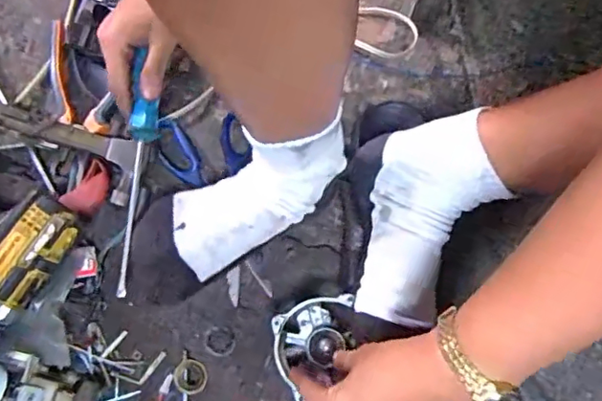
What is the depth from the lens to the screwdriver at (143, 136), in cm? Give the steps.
Edges: (141, 46), (125, 296)
Actual span parallel to the image plane ≈ 22.5 cm
Apparent span = √((141 - 125)² + (296 - 46)²) = 251 px
Focal length ≈ 560 px
Distance = focal length · actual span / apparent span = 560 · 22.5 / 251 = 50.2 cm
